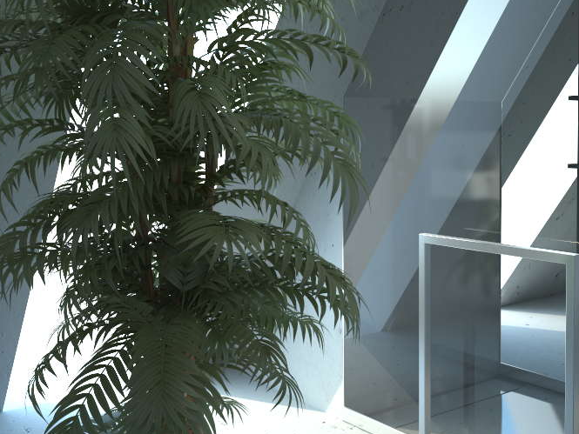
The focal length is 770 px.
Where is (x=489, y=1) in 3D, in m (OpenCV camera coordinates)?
(0.66, -0.71, 2.49)

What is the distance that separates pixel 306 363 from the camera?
11.5ft

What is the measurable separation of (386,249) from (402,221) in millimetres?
150

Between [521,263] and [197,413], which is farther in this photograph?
[521,263]

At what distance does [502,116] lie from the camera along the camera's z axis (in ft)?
8.14

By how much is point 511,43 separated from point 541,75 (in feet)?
0.54

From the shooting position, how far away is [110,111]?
145 centimetres

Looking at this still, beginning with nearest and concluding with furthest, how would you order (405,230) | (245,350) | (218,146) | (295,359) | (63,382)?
(218,146) < (245,350) < (405,230) < (295,359) < (63,382)

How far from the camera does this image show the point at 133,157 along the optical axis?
1396mm

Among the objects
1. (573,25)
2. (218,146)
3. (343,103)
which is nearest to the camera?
(218,146)

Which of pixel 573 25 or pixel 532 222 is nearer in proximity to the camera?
pixel 573 25

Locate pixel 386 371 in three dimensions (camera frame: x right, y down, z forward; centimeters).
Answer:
(38, 61, 306)

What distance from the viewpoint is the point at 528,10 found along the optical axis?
236cm

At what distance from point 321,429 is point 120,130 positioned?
2.12 m

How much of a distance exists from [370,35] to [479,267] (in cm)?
102

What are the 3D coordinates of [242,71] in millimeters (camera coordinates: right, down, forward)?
(-113, -349, 1846)

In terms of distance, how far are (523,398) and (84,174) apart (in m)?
1.57

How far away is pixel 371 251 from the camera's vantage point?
308 centimetres

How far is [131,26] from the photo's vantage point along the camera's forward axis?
1674mm

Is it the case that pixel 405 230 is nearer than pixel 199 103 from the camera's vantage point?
No

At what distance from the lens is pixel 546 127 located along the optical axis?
7.69 feet

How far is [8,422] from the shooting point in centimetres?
339

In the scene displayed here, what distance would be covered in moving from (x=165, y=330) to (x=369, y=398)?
5.71ft
